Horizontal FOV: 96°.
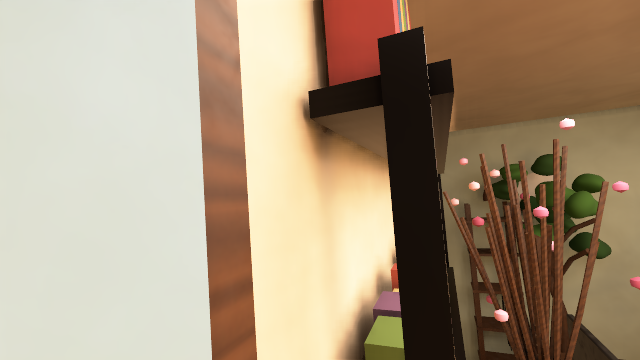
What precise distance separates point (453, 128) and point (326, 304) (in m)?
3.159

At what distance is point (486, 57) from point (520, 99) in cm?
102.7

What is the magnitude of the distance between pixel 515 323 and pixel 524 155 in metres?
2.522

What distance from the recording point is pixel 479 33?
1192 millimetres

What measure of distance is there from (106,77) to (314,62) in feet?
1.004

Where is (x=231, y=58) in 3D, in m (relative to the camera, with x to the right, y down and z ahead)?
(-0.045, -0.062, 0.148)

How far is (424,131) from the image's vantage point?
25.0 centimetres

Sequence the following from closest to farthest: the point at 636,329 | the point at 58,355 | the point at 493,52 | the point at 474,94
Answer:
the point at 58,355
the point at 493,52
the point at 474,94
the point at 636,329

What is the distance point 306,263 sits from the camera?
29.3cm

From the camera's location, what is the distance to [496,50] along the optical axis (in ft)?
4.442

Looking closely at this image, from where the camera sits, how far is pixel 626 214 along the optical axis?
8.678ft

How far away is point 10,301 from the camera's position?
6.3cm

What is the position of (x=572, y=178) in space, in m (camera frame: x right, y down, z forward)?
(2.439, -0.014, 2.804)

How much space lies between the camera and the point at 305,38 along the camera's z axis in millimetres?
343

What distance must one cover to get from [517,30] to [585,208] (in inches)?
60.60

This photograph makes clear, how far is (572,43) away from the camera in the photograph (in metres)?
1.339

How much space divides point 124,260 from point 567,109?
3451 mm

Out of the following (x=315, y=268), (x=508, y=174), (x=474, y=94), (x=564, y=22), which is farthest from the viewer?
(x=474, y=94)

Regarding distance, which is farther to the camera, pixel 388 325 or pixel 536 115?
pixel 536 115

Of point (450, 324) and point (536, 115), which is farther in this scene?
point (536, 115)

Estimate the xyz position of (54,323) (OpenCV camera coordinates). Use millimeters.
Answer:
(-63, 34, 69)

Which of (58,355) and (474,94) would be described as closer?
(58,355)

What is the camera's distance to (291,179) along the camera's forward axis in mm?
280
